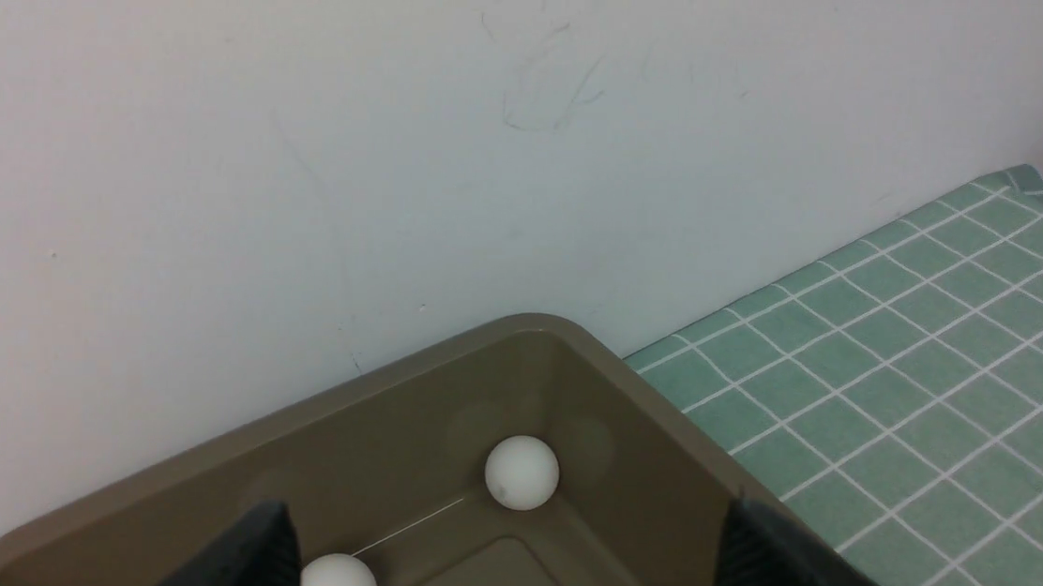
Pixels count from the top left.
Looking at this photo, what's the depth of the ball @ (521, 460)?
[a] 0.242 m
[b] 0.455 m
b
Ignore everything else; how wide is the ball @ (521, 460)?
[a] 0.040 m
[b] 0.022 m
a
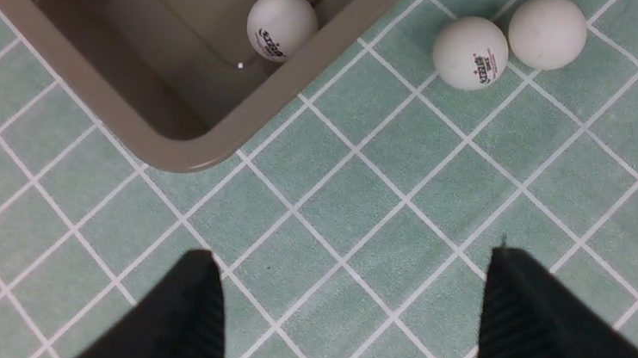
Looking at this photo, what's the depth of the ball @ (469, 47)?
[a] 0.230 m
[b] 0.718 m
[c] 0.406 m
c
